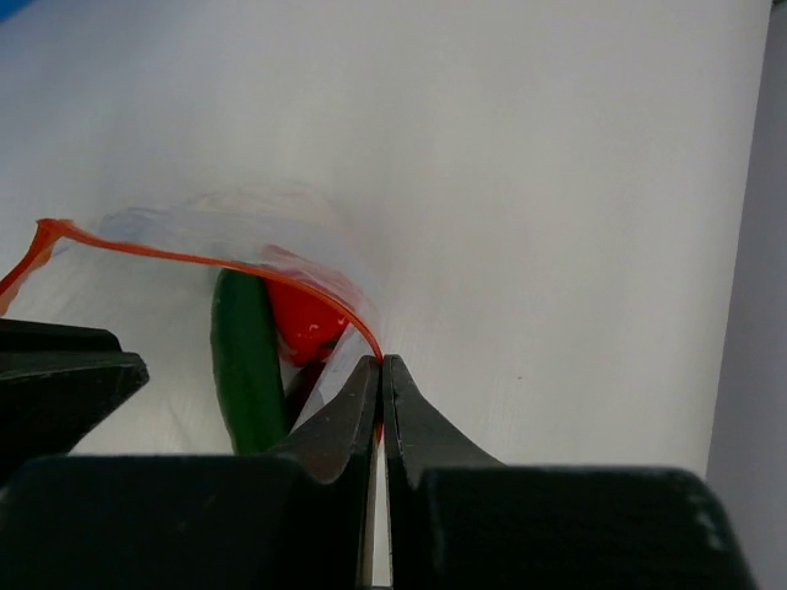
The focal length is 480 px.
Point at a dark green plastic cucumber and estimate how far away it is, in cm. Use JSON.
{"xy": [247, 374], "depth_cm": 31.9}
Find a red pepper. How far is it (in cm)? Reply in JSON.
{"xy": [310, 326], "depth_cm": 34.3}
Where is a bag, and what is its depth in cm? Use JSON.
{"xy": [132, 273], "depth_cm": 36.2}
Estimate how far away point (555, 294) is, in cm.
46.2
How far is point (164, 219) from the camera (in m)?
0.37
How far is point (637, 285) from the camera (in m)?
0.49
